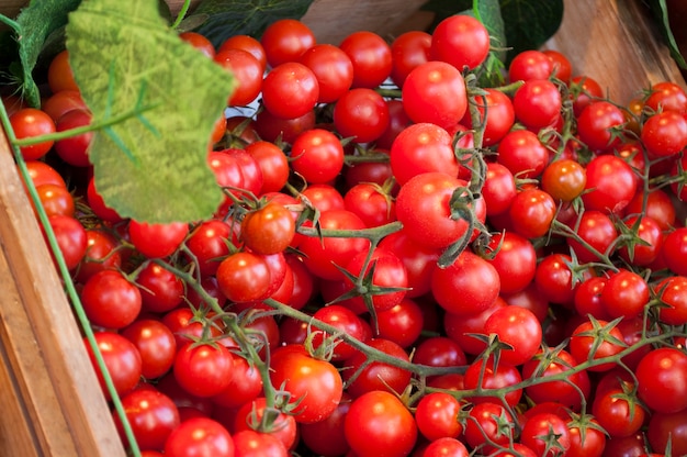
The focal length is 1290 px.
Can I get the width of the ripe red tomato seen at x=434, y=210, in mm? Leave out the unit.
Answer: 33
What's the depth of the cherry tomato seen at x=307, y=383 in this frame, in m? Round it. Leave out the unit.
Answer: 0.48
